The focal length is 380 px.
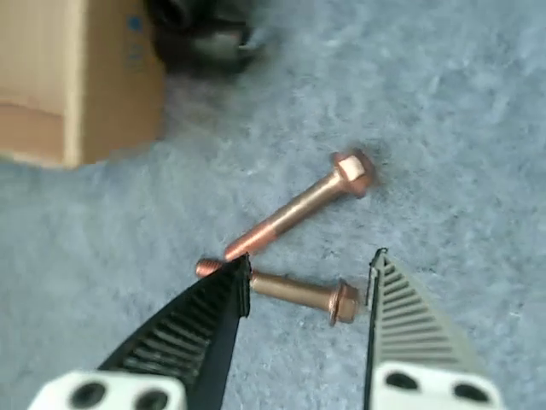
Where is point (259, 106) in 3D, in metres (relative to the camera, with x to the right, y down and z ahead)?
(-0.005, -0.041, 0.161)

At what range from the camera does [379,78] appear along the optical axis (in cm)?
14.6

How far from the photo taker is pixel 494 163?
0.144m

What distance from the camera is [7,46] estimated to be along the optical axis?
0.601 feet

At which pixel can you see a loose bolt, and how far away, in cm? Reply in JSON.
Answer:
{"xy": [287, 289], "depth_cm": 17.7}

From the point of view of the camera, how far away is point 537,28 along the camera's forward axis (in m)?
0.129

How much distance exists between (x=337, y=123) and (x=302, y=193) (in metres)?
0.032

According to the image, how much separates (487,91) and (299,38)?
7.2 centimetres

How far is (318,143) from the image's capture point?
0.159m

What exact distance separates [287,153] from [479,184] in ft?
0.247

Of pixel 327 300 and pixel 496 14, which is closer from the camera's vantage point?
pixel 496 14

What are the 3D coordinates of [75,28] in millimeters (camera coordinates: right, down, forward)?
(-58, -52, 114)

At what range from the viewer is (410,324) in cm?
9.7

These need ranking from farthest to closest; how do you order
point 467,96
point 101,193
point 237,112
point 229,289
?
1. point 101,193
2. point 237,112
3. point 467,96
4. point 229,289

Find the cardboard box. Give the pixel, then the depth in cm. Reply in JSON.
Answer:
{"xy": [77, 77], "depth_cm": 11.8}

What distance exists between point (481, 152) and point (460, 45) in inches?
1.54

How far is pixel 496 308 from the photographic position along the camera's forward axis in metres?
0.160

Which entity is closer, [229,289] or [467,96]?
[229,289]

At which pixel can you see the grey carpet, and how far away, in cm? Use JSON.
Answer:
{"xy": [444, 102], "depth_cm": 14.2}

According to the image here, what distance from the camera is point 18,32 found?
0.179m
